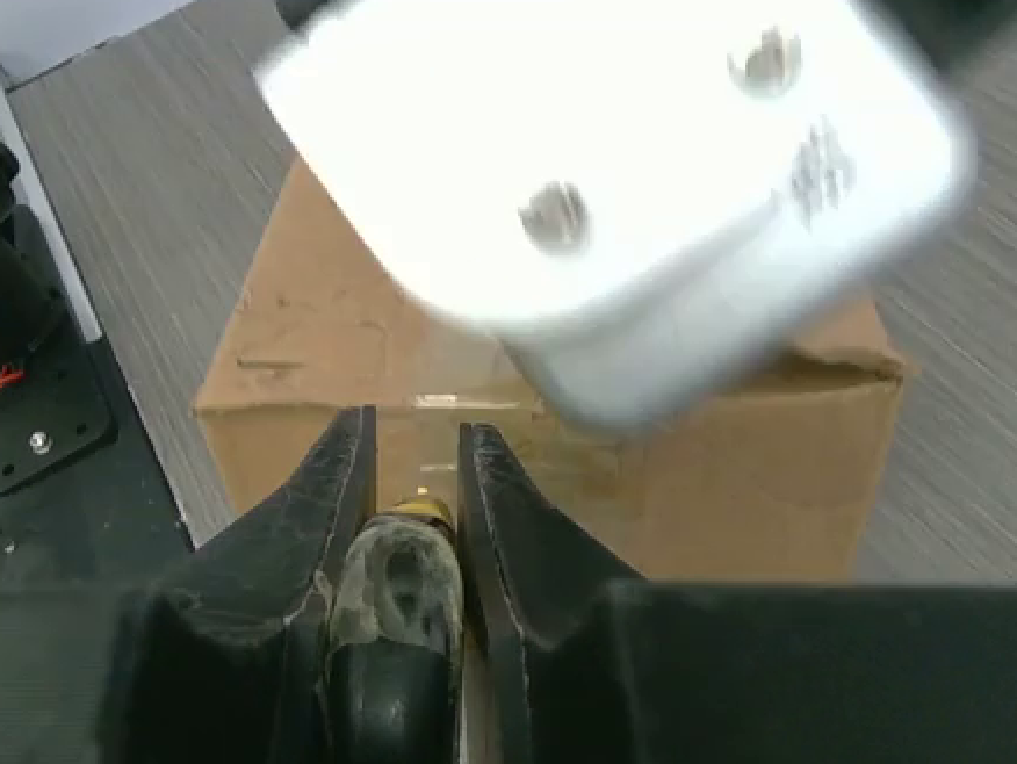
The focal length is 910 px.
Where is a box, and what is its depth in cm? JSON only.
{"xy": [751, 488], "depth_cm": 22.4}
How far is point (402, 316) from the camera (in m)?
0.235
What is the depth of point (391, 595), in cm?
8.1
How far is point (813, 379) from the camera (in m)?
0.203
